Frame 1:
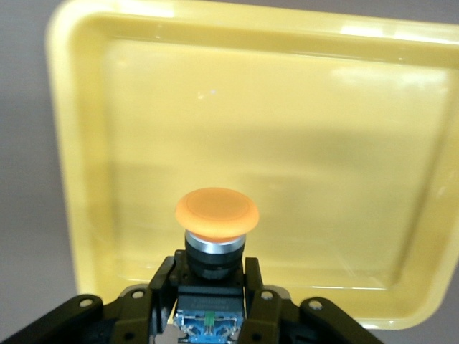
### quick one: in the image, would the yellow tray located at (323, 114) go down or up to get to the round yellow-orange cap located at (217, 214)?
Down.

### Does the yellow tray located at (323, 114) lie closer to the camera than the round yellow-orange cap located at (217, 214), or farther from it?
Farther.

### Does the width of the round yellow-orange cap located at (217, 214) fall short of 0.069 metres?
Yes.

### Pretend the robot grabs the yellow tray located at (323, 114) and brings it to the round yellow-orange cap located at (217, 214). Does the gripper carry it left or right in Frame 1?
Left.

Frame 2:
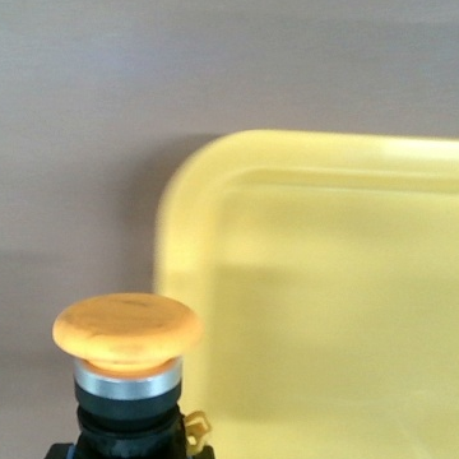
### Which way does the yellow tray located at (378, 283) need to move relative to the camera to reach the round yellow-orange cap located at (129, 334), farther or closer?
Closer.

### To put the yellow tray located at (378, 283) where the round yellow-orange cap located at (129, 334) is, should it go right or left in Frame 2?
Left.

